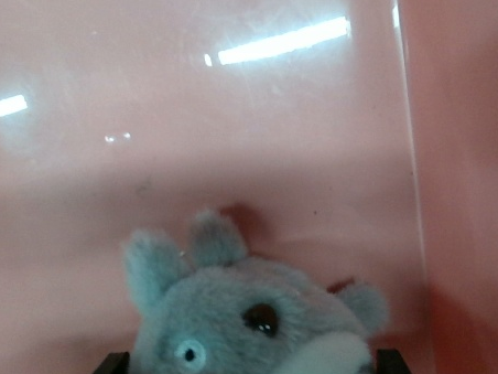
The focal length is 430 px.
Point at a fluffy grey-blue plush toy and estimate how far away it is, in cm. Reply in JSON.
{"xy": [251, 369], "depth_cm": 11.5}
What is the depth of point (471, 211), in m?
0.125
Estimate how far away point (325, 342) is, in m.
0.122
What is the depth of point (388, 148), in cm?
16.0
